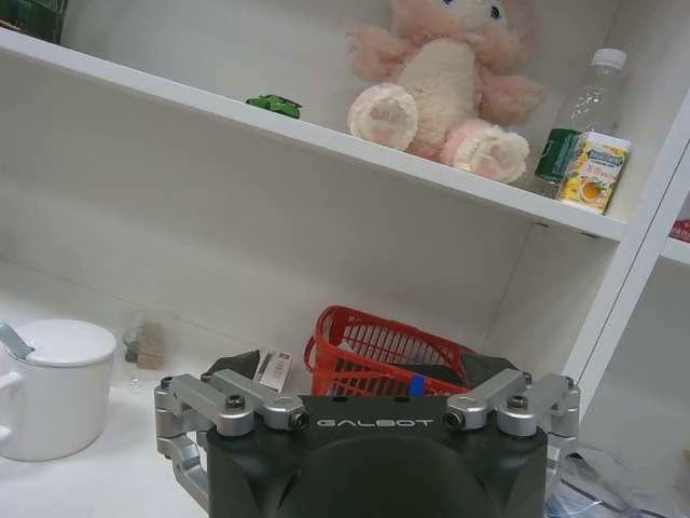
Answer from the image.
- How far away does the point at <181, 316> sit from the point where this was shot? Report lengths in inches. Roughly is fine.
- Approximately 28 inches
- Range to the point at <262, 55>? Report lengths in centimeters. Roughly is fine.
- Approximately 62 centimeters
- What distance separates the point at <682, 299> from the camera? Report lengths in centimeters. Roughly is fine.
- Approximately 62 centimeters
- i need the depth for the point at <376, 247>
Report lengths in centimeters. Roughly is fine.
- Approximately 66 centimeters
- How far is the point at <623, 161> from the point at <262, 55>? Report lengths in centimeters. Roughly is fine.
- Approximately 49 centimeters
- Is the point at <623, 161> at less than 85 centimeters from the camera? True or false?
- True
